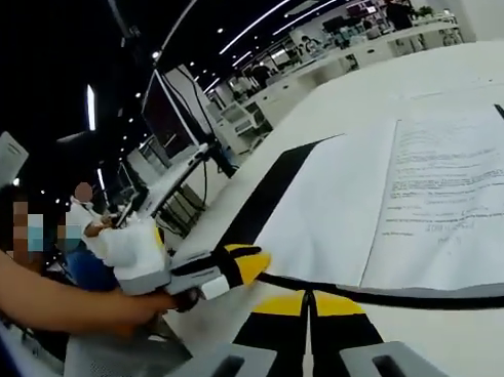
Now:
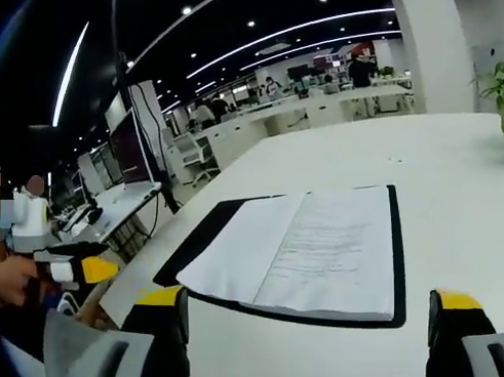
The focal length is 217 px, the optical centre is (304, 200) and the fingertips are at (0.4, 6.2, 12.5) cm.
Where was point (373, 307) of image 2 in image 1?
out of view
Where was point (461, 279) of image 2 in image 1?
out of view
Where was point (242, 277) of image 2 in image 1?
[337, 243]
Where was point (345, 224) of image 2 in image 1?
[466, 150]
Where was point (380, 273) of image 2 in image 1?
out of view
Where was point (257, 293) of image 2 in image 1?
[365, 267]
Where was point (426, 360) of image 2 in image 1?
out of view
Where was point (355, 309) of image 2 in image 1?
out of view
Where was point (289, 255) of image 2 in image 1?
[406, 200]
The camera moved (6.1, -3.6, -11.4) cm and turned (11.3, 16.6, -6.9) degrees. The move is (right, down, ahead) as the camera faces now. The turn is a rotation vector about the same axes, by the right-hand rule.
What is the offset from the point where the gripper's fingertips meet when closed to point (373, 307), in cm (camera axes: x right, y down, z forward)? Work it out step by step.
Same point in image 1: out of view, so can't triangulate
Estimated depth: about 21.8 cm
Right of the camera: about 7.9 cm
Down from the camera: about 12.2 cm
From the fingertips = (right, down, depth) - fingertips = (7.9, 12.2, 21.8) - (0.4, 6.2, 12.5) = (7.5, 6.0, 9.3) cm
Is that point where the fingertips would close? no
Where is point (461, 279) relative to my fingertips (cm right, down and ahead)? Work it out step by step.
Same point in image 1: out of view, so can't triangulate
Estimated depth: about 21.5 cm
Right of the camera: about 20.5 cm
Down from the camera: about 10.3 cm
From the fingertips = (right, down, depth) - fingertips = (20.5, 10.3, 21.5) - (0.4, 6.2, 12.5) = (20.1, 4.1, 9.0) cm
Is that point where the fingertips would close? no
